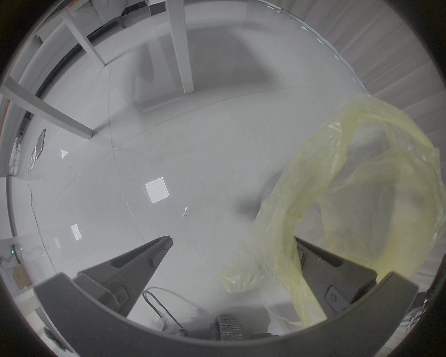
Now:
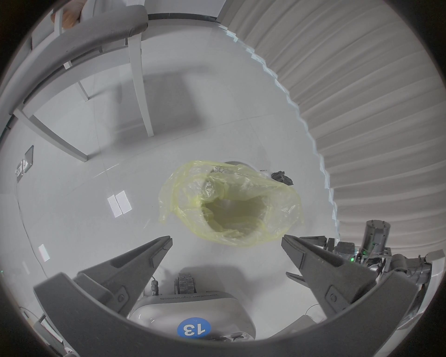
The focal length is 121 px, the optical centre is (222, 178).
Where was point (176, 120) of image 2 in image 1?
[231, 73]
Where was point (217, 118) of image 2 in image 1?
[290, 78]
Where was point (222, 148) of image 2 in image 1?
[306, 121]
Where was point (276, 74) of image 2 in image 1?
[334, 45]
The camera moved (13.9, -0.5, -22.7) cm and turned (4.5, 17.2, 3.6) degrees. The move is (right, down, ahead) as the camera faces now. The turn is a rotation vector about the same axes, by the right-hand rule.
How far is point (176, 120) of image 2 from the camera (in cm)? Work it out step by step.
Match in image 1: (231, 73)
Lens distortion: too large to triangulate
Depth by eye ≈ 52.7 cm
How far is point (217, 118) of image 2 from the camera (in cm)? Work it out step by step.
Match in image 1: (290, 78)
Lens distortion: too large to triangulate
Depth by eye ≈ 61.5 cm
